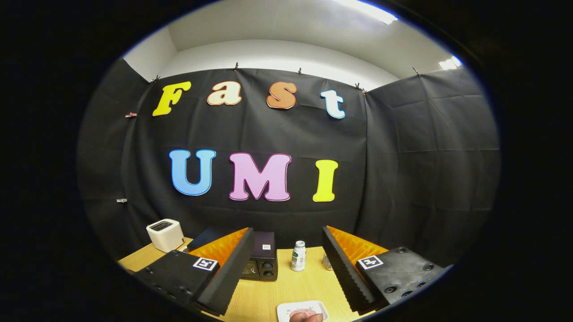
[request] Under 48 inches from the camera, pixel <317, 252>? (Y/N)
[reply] Y
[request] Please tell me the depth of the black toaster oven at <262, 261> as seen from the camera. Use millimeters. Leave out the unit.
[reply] 372
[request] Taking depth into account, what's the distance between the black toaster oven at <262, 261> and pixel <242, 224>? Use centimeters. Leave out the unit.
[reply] 46.0
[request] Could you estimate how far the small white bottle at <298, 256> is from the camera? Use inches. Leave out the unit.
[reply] 19.0
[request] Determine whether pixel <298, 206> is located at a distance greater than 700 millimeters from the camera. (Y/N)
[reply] Y
